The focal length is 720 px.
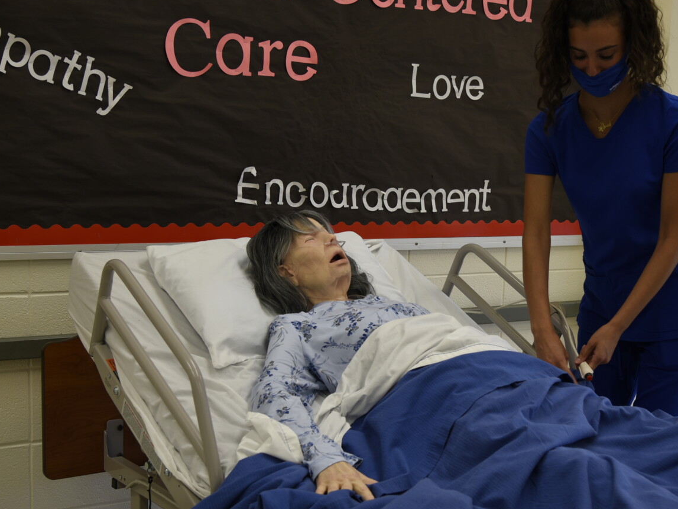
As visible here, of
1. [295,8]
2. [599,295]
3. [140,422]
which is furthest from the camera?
[295,8]

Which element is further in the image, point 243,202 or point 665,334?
point 243,202

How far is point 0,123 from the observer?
6.79 feet

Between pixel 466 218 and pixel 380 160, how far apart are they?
0.42 m

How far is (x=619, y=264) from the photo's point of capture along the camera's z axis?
1876 millimetres

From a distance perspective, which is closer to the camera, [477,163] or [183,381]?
[183,381]

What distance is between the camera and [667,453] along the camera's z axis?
4.18 feet

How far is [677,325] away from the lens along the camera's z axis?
1.80 metres

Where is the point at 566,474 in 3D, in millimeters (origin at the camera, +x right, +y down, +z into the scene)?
(368, 356, 1153)

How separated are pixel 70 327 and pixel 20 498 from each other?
1.77 ft

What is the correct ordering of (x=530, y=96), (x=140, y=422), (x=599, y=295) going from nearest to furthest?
(x=140, y=422)
(x=599, y=295)
(x=530, y=96)

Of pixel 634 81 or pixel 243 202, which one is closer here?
pixel 634 81

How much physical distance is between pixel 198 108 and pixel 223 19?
0.94 ft

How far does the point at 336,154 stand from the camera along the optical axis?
8.14 feet

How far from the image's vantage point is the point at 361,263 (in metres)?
2.17

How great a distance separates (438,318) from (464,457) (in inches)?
18.2

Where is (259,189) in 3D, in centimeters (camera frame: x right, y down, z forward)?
(-26, -21, 239)

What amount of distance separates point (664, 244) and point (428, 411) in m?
0.76

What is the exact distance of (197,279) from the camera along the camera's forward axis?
1925 mm

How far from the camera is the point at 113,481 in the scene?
2149 mm

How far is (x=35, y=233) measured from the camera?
2.15 metres

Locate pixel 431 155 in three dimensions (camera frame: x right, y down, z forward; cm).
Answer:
(34, -36, 263)

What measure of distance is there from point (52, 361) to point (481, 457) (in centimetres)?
135
